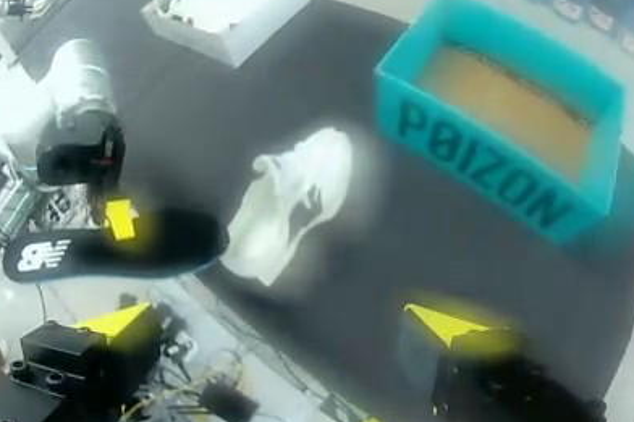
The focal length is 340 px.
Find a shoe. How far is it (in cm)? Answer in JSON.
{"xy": [300, 191], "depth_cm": 49.2}
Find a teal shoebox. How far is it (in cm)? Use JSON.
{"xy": [562, 207], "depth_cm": 36.6}
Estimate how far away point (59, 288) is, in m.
1.54
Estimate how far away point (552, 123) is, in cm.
50.9
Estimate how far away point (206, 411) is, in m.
1.02
